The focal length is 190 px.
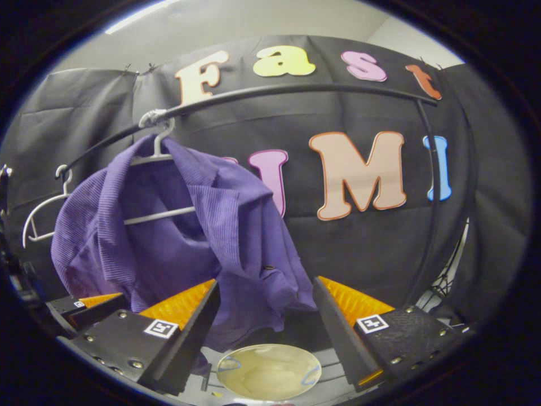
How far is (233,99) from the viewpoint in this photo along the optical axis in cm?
21.7

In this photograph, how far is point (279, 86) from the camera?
20.9 centimetres

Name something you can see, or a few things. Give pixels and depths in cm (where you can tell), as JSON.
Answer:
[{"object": "pale hanger", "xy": [158, 214]}, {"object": "black rail", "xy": [296, 87], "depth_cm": 21.0}]

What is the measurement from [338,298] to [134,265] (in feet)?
0.78

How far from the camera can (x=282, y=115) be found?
512 mm

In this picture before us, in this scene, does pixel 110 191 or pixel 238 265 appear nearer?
pixel 110 191

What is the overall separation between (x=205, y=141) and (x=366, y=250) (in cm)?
71.1

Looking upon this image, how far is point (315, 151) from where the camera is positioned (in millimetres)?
514

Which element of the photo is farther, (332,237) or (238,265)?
(332,237)

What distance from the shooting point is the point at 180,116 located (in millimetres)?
555

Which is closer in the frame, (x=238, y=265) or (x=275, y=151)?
(x=238, y=265)

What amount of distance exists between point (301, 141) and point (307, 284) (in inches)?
17.68

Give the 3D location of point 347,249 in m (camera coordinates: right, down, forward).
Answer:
(0.269, 0.180, 0.562)

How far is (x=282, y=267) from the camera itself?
332 millimetres

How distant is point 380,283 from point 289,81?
94.6 centimetres

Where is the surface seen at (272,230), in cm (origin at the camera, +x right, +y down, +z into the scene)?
(0.4, 5.8, 32.5)

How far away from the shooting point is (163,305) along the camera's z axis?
83 millimetres

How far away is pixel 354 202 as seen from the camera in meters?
0.53
